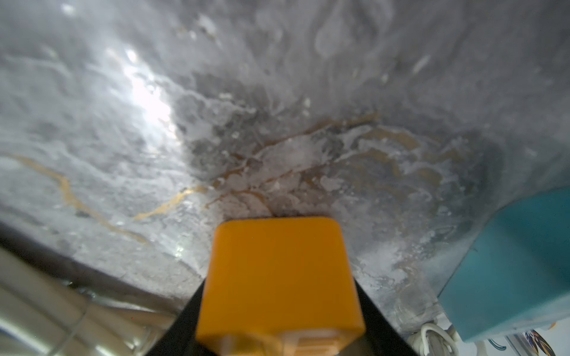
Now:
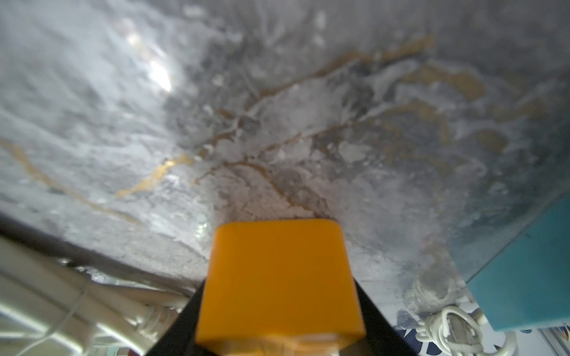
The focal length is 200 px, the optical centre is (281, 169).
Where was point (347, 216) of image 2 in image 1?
hidden
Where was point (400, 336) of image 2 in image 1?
on the gripper
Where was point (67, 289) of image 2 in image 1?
[70, 309]
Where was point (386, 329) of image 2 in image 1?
on the gripper
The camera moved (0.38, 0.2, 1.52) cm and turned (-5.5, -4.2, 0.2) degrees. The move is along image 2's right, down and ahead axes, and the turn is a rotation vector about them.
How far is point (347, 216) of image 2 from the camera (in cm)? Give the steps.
In image 1: hidden, so can't triangulate
Estimated depth: about 7.3 cm
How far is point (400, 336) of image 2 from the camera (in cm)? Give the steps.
In image 1: it moves with the camera, so can't triangulate
Estimated depth: about 6.1 cm
